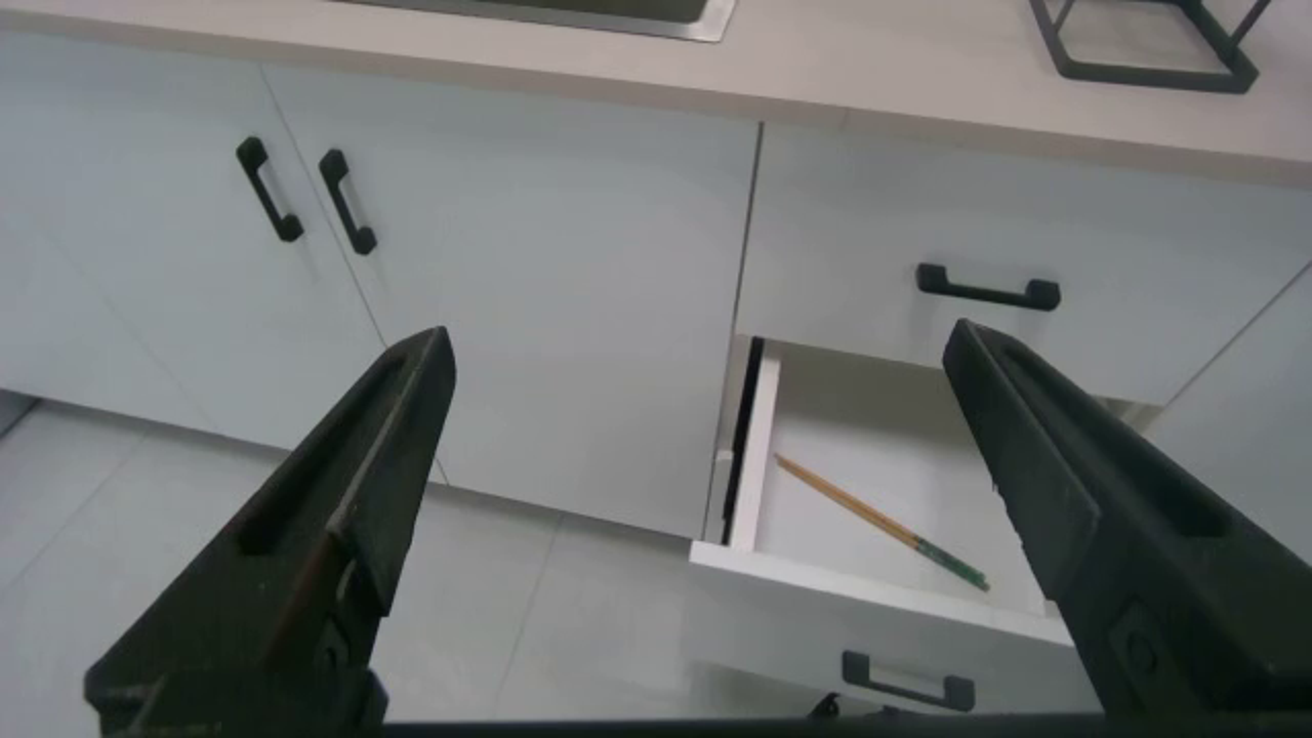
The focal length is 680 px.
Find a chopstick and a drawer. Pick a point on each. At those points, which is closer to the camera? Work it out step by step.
Chopstick: pixel (823, 484), depth ~ 71.7 cm
Drawer: pixel (1169, 253), depth ~ 45.7 cm
Comparison: 45.7 < 71.7
Closer: drawer
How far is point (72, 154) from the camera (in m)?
0.629
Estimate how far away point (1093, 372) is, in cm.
55.5
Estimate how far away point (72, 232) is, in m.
0.723
